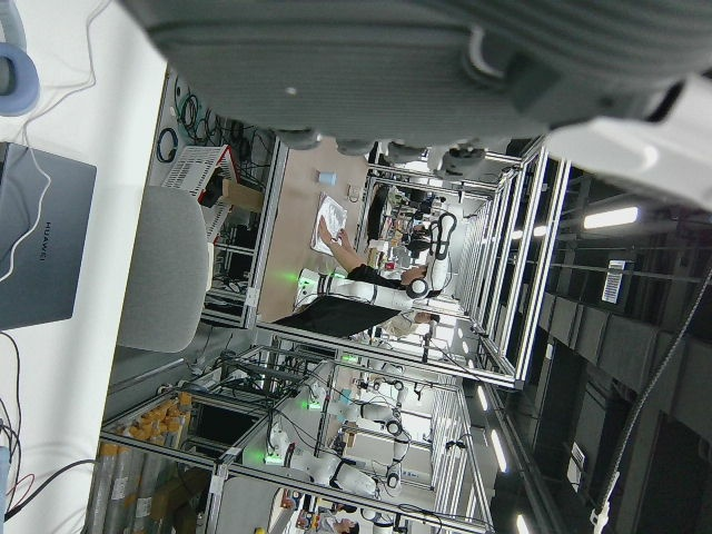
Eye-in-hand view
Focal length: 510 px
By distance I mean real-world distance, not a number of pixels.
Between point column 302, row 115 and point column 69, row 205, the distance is 978mm.
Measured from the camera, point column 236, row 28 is 90mm away.
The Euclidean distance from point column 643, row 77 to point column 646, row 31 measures 8mm.
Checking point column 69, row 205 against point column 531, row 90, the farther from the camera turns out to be point column 69, row 205.
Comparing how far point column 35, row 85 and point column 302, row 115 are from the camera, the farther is point column 35, row 85.
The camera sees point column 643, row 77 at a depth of 78mm.
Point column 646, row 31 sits 72mm from the camera.
